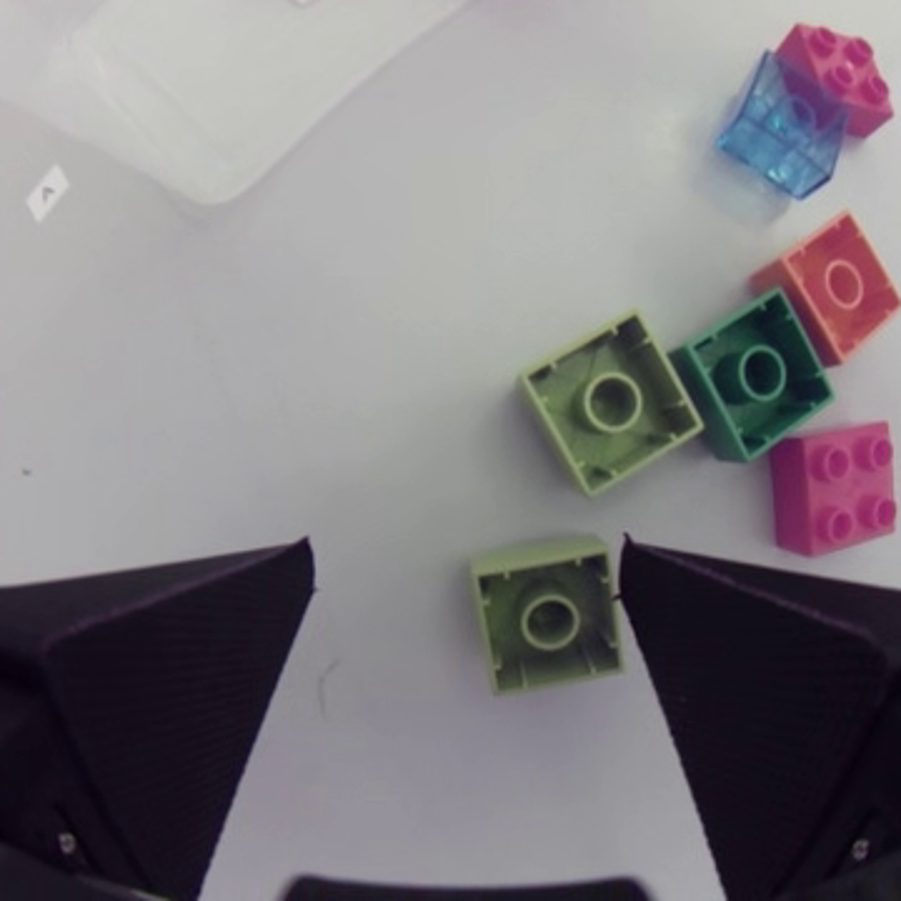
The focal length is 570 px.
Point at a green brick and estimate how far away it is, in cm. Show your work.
Pixel: (606, 396)
Endpoints: (551, 437), (672, 370)
Size in the image = sqrt((672 - 551)^2 + (437 - 370)^2) = 138 px
Physical size: about 3.1 cm
Distance = focal length * physical size / size in the image = 570 * 3.1 / 138 = 12.8 cm
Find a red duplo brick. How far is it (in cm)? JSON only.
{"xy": [829, 276], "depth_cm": 12.7}
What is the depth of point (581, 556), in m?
0.121
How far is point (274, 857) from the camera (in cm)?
14.0
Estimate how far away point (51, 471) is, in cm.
14.7
